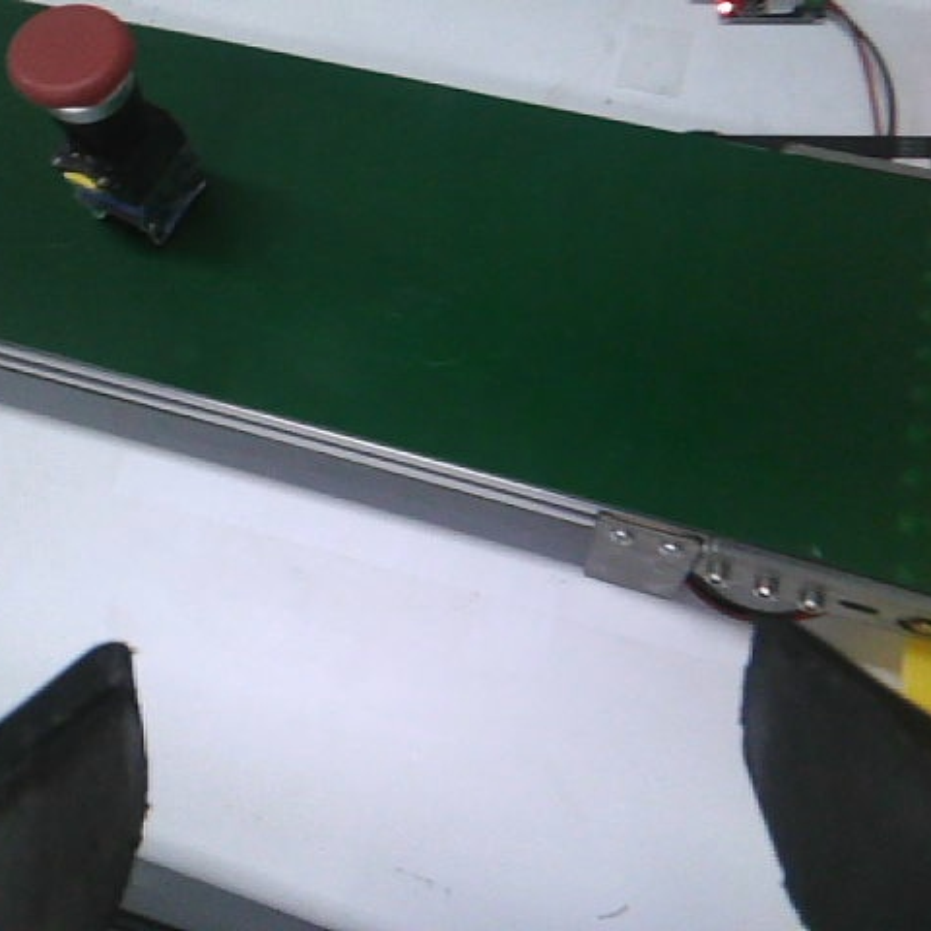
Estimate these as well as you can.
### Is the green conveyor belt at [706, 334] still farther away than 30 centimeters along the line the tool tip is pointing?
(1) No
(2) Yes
1

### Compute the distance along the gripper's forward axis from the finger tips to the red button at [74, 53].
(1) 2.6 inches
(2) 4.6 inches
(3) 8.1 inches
3

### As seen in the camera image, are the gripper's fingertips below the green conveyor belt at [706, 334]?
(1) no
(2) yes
2

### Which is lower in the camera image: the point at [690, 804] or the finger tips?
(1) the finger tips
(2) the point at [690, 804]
2

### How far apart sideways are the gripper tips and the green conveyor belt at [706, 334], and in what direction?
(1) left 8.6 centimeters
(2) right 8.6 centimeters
2

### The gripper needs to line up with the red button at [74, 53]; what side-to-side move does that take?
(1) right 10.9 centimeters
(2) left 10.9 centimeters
2

